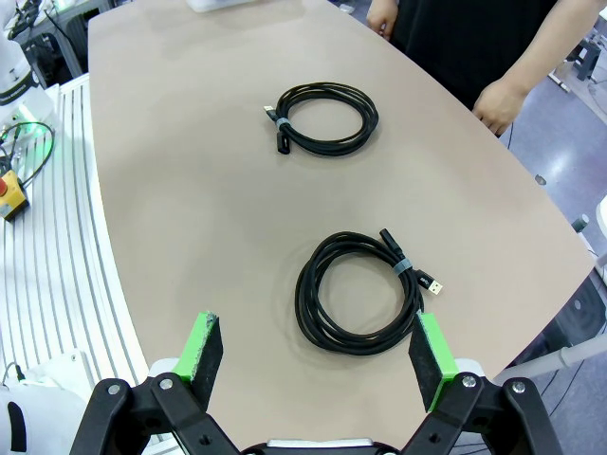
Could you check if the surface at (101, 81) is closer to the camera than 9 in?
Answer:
No
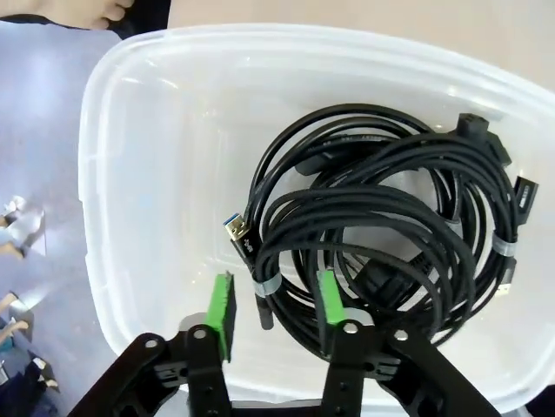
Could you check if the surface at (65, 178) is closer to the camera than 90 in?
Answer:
Yes
